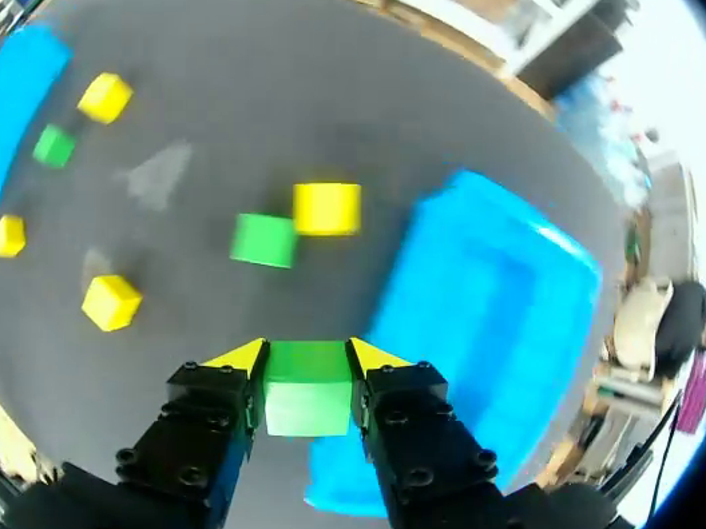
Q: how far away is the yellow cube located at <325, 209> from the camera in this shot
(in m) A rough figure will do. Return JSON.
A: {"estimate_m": 0.17}
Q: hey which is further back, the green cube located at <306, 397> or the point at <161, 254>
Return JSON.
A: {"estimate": "point at <161, 254>"}
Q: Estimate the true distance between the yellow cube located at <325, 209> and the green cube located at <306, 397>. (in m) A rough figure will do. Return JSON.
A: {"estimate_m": 0.11}
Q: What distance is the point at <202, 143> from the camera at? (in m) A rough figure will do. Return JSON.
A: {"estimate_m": 0.18}
